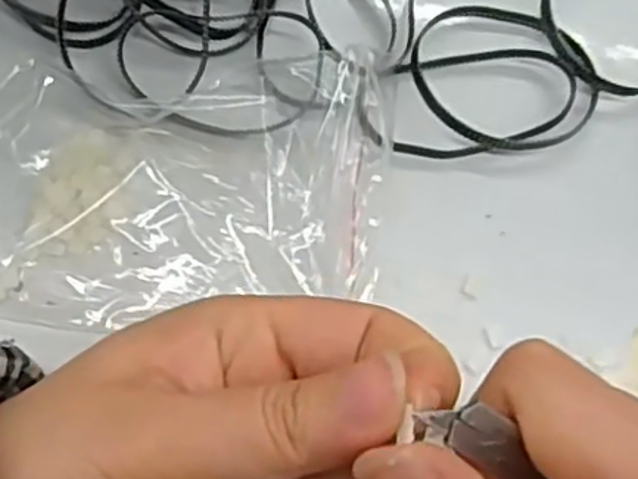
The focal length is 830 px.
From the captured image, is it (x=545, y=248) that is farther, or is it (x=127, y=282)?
(x=545, y=248)

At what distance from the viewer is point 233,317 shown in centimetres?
19.6

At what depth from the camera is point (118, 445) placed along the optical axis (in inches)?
6.53

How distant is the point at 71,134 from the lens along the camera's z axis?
27.7cm

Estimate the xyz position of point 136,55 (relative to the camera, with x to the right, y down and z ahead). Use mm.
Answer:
(-65, -65, 292)

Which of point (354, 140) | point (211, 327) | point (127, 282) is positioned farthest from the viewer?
point (354, 140)

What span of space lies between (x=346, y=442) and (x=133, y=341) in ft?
0.192

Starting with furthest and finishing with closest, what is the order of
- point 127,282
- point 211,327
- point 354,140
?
1. point 354,140
2. point 127,282
3. point 211,327

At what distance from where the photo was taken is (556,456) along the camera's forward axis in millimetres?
169

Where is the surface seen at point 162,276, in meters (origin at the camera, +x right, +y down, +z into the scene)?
(-0.050, 0.012, 0.262)

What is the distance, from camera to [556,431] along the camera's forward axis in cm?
16.9

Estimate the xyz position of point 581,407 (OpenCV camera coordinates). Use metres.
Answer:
(0.050, 0.033, 0.170)

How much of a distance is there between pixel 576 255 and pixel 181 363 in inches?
6.11

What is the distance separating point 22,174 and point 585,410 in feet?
0.618

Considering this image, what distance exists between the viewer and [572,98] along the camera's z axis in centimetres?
30.6

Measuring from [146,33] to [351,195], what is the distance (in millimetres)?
93

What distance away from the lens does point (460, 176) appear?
29.4cm

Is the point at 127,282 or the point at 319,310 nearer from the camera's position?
the point at 319,310

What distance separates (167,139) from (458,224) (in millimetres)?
102

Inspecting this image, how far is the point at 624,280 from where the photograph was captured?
0.953 ft

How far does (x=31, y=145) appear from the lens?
272mm

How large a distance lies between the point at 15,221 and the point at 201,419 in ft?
0.427
